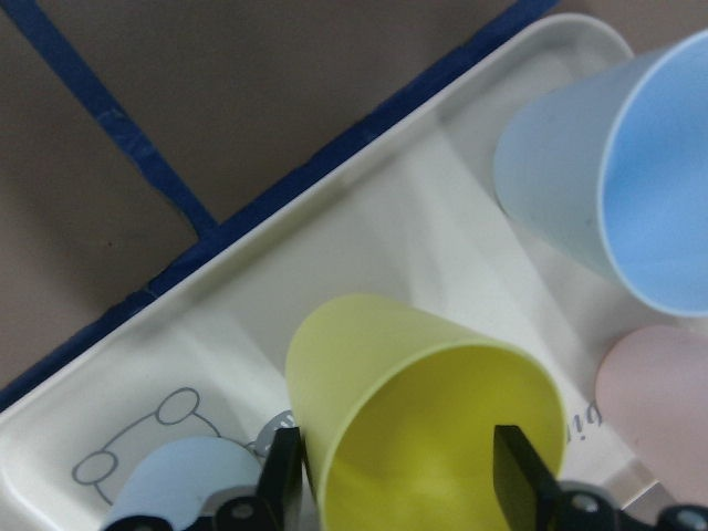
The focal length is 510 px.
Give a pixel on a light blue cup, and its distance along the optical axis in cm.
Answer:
[166, 493], 16.7 cm

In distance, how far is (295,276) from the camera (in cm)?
20.3

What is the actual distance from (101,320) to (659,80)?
207 mm

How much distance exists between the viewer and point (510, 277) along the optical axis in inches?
8.70

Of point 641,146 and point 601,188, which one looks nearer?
point 601,188

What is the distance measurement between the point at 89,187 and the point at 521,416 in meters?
0.17

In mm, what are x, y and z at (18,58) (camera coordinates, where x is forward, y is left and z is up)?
(167, 111, 69)

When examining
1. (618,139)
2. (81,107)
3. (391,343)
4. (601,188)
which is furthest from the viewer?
(618,139)

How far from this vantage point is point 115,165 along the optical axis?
0.595 feet

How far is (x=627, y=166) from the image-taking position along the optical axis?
7.71 inches

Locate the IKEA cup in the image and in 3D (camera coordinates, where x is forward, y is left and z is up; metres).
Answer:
(376, 376), at (0.136, -0.005, -0.029)

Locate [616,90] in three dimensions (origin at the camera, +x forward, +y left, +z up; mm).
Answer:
(133, -68, 46)

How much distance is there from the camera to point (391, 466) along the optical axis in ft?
0.62

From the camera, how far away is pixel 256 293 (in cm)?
20.1

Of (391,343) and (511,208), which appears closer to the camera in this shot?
(391,343)

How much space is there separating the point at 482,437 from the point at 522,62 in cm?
14.2

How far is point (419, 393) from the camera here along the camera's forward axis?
197mm

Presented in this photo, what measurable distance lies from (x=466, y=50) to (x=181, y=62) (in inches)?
4.17

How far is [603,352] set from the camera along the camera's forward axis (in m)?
0.24
